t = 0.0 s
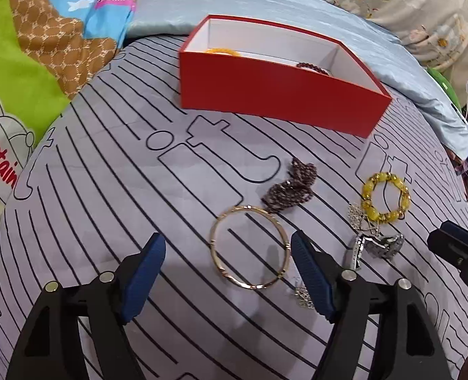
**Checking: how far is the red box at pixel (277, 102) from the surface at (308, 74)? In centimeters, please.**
4.4 centimeters.

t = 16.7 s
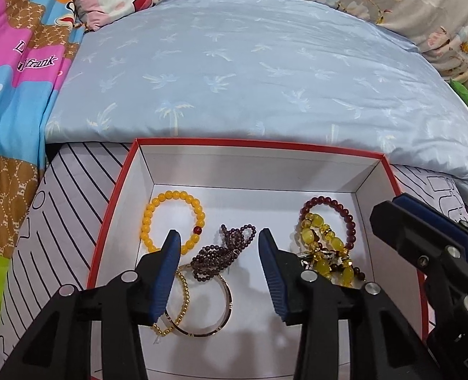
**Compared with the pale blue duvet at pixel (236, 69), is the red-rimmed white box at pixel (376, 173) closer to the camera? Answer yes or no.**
Yes.

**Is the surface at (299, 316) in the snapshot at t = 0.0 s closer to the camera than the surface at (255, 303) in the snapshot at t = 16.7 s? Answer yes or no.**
Yes.

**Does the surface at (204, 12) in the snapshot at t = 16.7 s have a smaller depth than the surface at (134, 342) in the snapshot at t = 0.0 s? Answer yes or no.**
No.

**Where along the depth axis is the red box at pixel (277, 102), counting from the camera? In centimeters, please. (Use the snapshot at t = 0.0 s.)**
19.2 centimeters.

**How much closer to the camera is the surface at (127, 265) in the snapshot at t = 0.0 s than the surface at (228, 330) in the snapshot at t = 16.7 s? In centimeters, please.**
6.7 centimeters.

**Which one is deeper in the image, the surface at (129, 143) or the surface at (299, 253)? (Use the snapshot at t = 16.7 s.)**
The surface at (129, 143).

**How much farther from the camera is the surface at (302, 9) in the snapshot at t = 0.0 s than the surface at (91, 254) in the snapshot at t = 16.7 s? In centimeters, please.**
35.3 centimeters.

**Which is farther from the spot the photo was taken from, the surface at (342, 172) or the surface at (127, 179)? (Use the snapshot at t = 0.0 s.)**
The surface at (342, 172).

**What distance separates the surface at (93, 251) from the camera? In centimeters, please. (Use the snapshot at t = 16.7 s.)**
16.9 centimeters.

